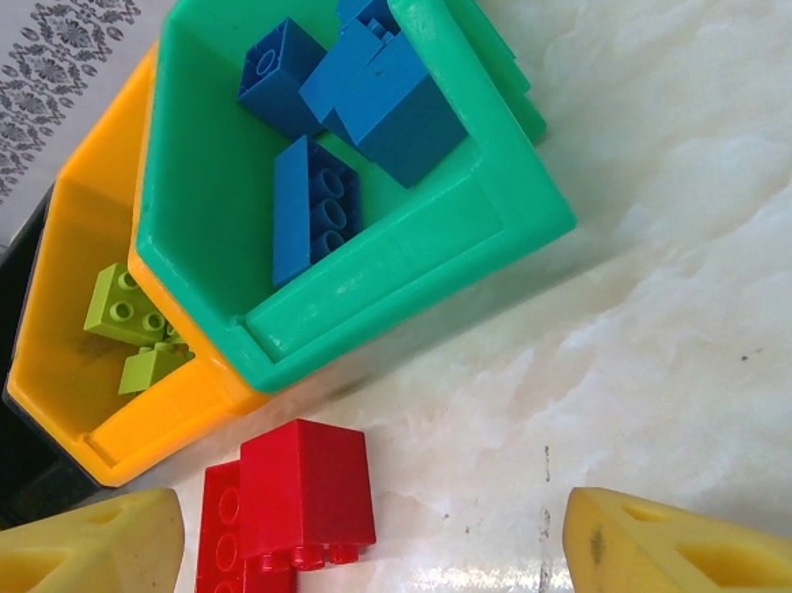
Left or right of the claw is the yellow-orange bin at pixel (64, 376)? Answer: Left
Robot self-check: advance 80 millimetres in gripper direction; still short of the yellow-orange bin? Answer: Yes
